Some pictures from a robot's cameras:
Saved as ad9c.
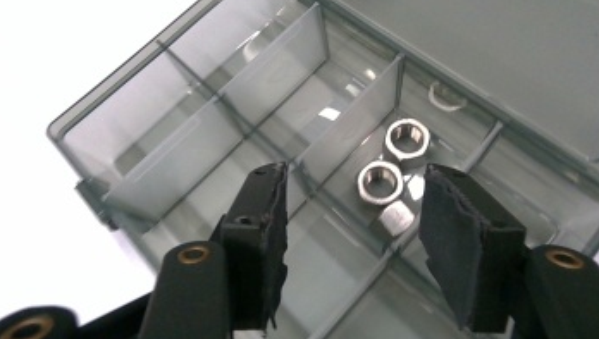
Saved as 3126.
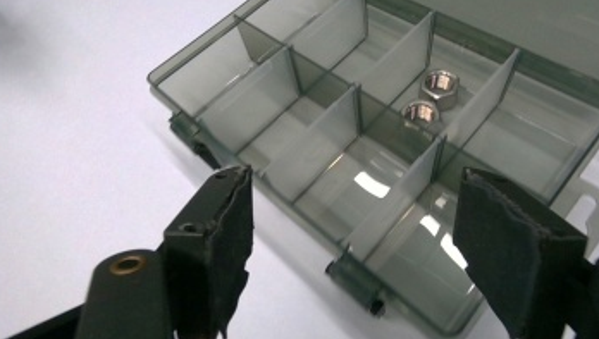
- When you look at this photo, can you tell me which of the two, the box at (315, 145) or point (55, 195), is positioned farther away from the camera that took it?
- I'd go with point (55, 195).
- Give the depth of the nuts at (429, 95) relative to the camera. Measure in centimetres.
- The nuts at (429, 95) sits about 20.8 cm away.
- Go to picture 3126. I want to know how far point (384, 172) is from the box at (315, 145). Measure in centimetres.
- About 4.2 cm, straight-line.
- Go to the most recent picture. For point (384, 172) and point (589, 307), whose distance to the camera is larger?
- That would be point (384, 172).
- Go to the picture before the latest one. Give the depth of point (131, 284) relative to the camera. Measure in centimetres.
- Maybe 18.7 cm.
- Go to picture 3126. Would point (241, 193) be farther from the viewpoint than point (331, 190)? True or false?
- False
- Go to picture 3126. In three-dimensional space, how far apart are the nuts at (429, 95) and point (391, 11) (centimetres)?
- It's about 6.0 cm.
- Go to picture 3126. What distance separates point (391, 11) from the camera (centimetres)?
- Somewhere near 22.4 cm.
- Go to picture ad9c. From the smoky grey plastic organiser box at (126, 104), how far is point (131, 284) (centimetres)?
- That's roughly 9.0 cm.
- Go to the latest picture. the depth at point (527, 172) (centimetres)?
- Maybe 18.5 cm.
